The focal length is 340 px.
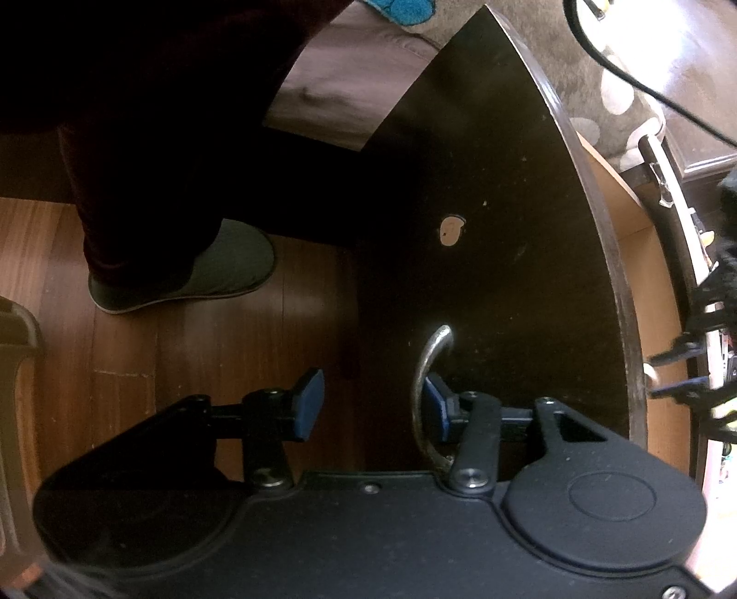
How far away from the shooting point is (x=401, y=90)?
0.28 m

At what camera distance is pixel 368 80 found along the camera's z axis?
269 mm

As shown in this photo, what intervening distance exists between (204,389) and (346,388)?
0.21m

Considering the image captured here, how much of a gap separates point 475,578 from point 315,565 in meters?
0.02

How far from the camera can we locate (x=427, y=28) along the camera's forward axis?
220 mm

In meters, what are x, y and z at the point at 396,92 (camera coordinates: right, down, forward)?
(0.022, -0.202, 0.285)

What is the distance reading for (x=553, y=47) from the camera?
230 millimetres

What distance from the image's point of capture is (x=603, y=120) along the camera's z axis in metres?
0.31

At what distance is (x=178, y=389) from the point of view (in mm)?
366

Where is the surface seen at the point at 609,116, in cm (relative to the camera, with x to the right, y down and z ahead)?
(28.9, -22.9, 30.1)

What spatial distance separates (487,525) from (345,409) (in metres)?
0.47

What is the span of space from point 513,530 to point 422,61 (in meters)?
0.33

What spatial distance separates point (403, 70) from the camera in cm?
26.4

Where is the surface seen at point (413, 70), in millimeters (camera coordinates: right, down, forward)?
(37, -215, 264)

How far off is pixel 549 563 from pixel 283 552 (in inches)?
1.50

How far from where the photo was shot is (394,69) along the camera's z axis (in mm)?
261

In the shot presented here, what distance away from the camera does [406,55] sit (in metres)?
0.25
